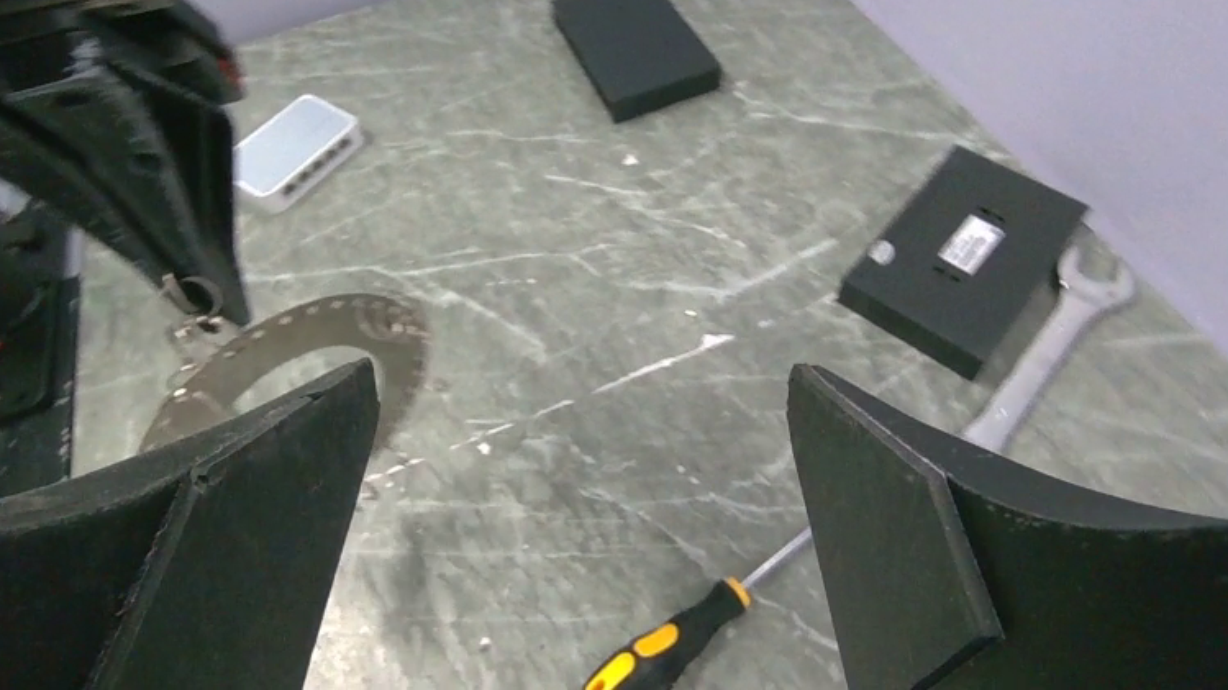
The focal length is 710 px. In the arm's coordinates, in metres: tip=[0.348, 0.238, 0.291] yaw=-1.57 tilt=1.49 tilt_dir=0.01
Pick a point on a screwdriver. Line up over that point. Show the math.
Screwdriver: pixel (666, 644)
Where the gripper would land: (633, 635)
Offset right in the picture ≈ 0.017 m
Offset up in the picture ≈ -0.009 m
Picture right, in the arm's axes = (cos(yaw), sin(yaw)) = (cos(-1.57), sin(-1.57)) = (0.001, -1.000)
Picture up, in the arm's axes = (-sin(yaw), cos(yaw)) = (1.000, 0.001)
Move = offset right * picture right + offset up * picture up = 0.017 * (0.001, -1.000) + (-0.009) * (1.000, 0.001) = (-0.009, -0.017) m
Target = tip + move = (0.348, 0.238) + (-0.009, -0.017) = (0.339, 0.221) m
Length of the move = sqrt((-0.009)^2 + (-0.017)^2) = 0.019 m
Lined up to begin with (within 0.02 m)? 0.019 < 0.02, so yes
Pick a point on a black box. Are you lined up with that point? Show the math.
Black box: pixel (951, 284)
Where the gripper would land: (633, 635)
Offset right in the picture ≈ 0.209 m
Offset up in the picture ≈ 0.201 m
Picture right, in the arm's axes = (cos(yaw), sin(yaw)) = (cos(-1.57), sin(-1.57)) = (0.001, -1.000)
Picture up, in the arm's axes = (-sin(yaw), cos(yaw)) = (1.000, 0.001)
Move = offset right * picture right + offset up * picture up = 0.209 * (0.001, -1.000) + 0.201 * (1.000, 0.001) = (0.201, -0.209) m
Target = tip + move = (0.348, 0.238) + (0.201, -0.209) = (0.549, 0.029) m
Length of the move = sqrt(0.201^2 + (-0.209)^2) = 0.290 m
Lined up (within 0.02 m)? 0.290 >= 0.02, so no
